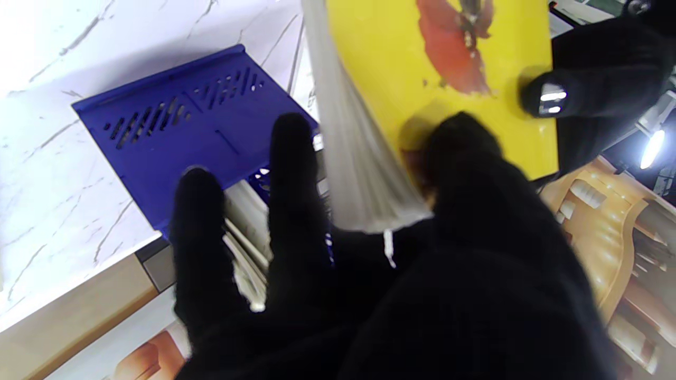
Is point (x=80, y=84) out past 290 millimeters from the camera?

nope

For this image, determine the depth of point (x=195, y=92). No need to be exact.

246 millimeters

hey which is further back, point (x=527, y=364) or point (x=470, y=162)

point (x=470, y=162)

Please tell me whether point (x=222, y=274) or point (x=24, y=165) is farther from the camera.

point (x=24, y=165)

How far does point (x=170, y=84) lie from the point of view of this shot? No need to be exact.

245 millimeters

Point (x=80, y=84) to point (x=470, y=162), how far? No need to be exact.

266 millimeters

